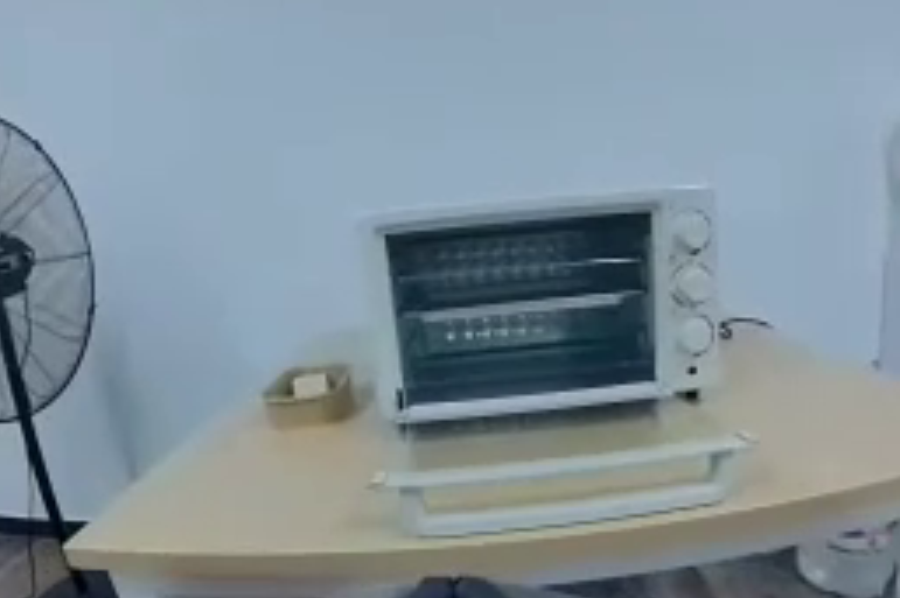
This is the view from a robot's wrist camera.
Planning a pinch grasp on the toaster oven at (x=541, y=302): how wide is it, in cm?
24.7 centimeters.
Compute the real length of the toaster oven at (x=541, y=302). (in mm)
405 millimeters.
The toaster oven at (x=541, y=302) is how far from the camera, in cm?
62.6 centimeters.
